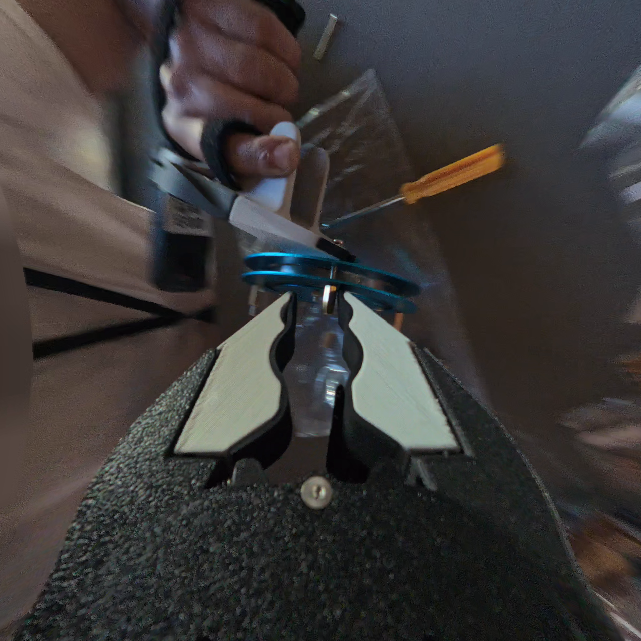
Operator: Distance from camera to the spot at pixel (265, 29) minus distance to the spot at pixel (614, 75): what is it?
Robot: -0.032 m
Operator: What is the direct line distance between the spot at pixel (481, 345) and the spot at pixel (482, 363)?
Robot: 0.014 m
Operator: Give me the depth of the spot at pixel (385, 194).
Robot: 0.240 m
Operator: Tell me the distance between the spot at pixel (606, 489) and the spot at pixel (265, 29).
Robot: 0.361 m
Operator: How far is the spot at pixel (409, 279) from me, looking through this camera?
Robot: 0.232 m
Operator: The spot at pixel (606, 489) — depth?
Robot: 0.185 m
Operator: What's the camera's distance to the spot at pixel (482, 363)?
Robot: 0.212 m
